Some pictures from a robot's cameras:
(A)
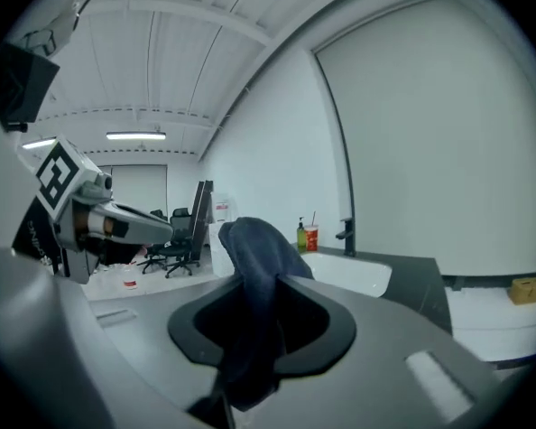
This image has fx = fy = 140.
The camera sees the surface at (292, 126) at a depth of one hundred centimetres.
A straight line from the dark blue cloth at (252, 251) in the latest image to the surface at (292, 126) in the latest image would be one hundred nineteen centimetres long.
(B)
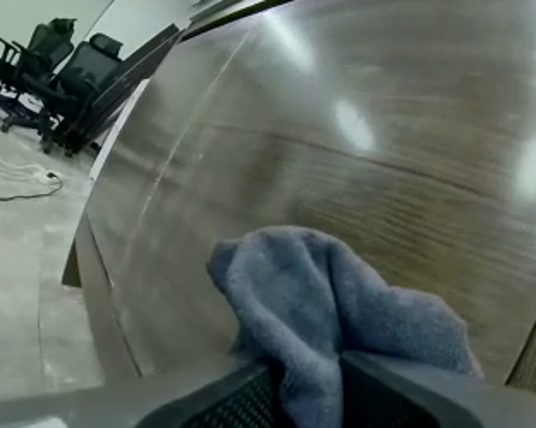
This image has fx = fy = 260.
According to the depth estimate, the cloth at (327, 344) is nine centimetres from the camera.
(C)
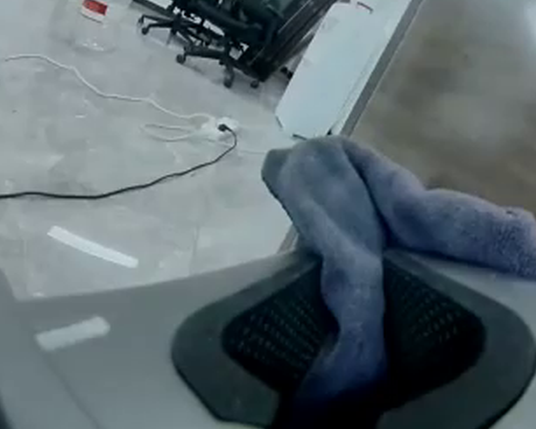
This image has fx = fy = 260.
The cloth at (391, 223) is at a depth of ten centimetres.
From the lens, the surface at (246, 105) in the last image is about one hundred fifty-five centimetres away.
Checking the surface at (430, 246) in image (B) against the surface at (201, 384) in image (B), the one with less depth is the surface at (201, 384) in image (B).
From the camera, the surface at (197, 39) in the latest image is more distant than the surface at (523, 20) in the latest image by two hundred ten centimetres.
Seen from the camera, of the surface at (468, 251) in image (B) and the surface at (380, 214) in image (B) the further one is the surface at (380, 214) in image (B).
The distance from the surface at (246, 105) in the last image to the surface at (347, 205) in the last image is one hundred fifty-nine centimetres.
